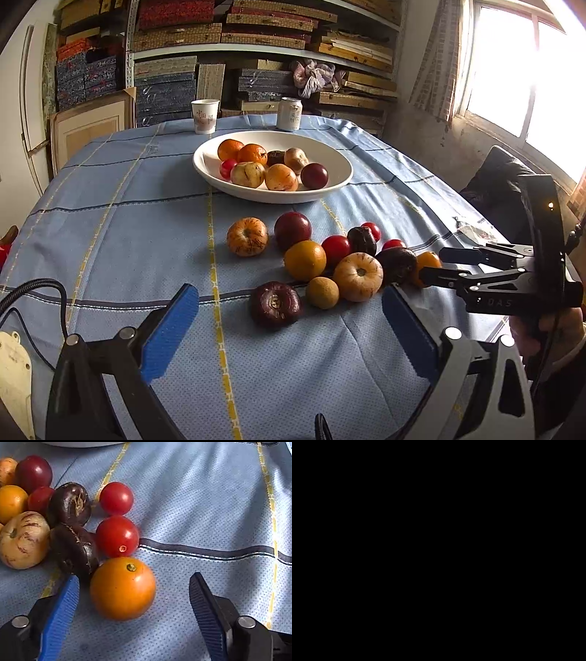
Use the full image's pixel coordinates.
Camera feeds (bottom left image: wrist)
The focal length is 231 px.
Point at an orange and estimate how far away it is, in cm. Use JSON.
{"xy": [122, 587], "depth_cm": 11.3}
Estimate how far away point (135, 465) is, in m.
0.229
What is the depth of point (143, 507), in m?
0.193
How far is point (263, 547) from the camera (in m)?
0.148
